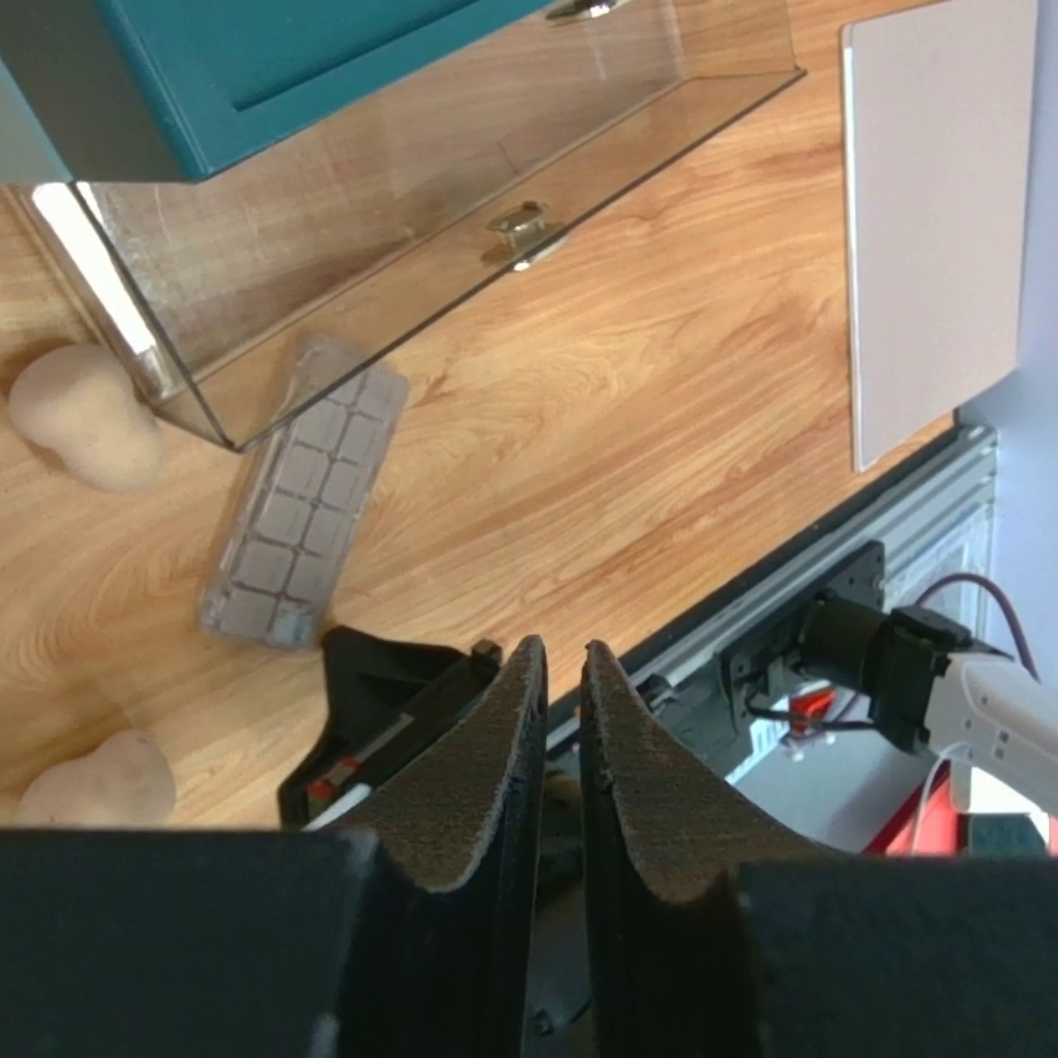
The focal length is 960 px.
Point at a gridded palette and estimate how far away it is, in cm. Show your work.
Location: (296, 526)
Edges: (250, 639), (352, 378)
Size in the image = sqrt((352 - 250)^2 + (639 - 378)^2) = 280 px
True size ≈ 11.7 cm
Depth = focal length * true size / size in the image = 960 * 11.7 / 280 = 40.1 cm
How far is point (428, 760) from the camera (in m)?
0.095
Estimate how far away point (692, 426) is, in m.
0.581
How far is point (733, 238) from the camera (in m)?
0.562
